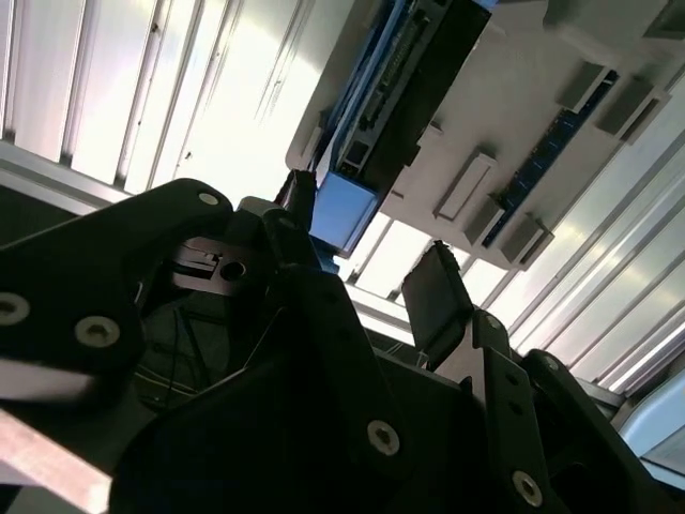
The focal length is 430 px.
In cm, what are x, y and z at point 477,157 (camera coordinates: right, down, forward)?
(9.5, -6.7, 29.4)

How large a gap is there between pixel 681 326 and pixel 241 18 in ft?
1.488

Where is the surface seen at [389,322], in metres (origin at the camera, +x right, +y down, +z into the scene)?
(0.044, 0.062, 0.390)

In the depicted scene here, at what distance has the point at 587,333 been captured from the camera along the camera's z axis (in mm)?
396

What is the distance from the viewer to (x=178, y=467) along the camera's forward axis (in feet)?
0.184

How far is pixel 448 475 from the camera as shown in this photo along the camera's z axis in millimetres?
72

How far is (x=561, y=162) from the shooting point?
0.305 m

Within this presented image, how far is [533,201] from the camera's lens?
1.055 feet

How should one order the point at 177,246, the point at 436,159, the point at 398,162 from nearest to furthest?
1. the point at 177,246
2. the point at 398,162
3. the point at 436,159

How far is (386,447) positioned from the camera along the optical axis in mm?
62

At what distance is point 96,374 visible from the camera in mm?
56

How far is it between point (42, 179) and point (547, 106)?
0.369 m

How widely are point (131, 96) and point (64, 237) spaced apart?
10.16 inches

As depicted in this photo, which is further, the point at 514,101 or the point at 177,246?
the point at 514,101

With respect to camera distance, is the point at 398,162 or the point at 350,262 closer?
the point at 398,162

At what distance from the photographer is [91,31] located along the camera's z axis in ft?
0.883

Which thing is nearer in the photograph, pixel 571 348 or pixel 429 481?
pixel 429 481

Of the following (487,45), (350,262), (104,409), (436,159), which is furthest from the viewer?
(350,262)

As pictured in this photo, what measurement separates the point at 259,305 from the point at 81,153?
10.97 inches

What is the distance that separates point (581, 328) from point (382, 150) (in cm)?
33.7

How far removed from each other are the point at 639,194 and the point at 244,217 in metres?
0.338

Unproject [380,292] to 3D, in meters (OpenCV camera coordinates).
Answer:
(0.035, 0.033, 0.373)

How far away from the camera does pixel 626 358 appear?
410 mm
